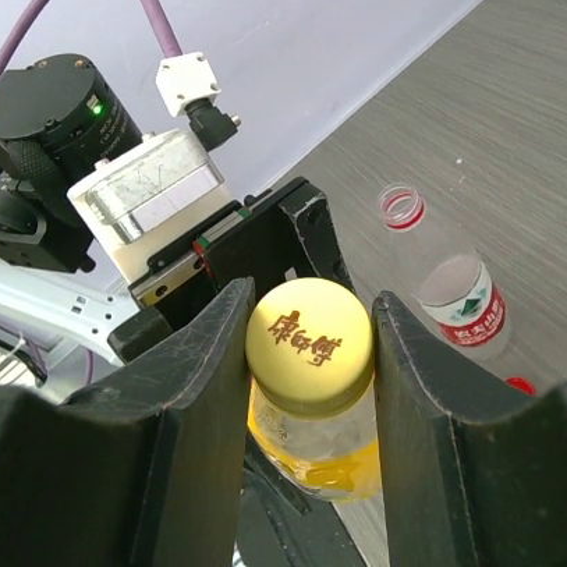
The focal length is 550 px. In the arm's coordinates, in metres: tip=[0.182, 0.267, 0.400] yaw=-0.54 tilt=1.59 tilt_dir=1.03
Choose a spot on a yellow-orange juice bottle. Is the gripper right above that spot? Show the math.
Yellow-orange juice bottle: pixel (311, 357)
Going straight down, the gripper lands at: (555, 554)
Error right in the image ≈ 0.006 m (as if seen from straight overhead; perspective puts the point's pixel left of the landing spot)
Error up in the image ≈ -0.026 m (as if seen from straight overhead; perspective puts the point's pixel above the landing spot)
Image right, in the arm's axes = (cos(yaw), sin(yaw)) = (cos(-0.54), sin(-0.54)) = (0.858, -0.514)
Image up, in the arm's axes = (-sin(yaw), cos(yaw)) = (0.514, 0.858)
Move = error right × image right + error up × image up = 0.006 × (0.858, -0.514) + (-0.026) × (0.514, 0.858) = (-0.008, -0.025) m
New position = tip + move = (0.182, 0.267) + (-0.008, -0.025) = (0.174, 0.242) m
Length of the move = √((-0.008)² + (-0.025)²) = 0.026 m
Lined up (within 0.02 m)? 0.026 ≥ 0.02, so no
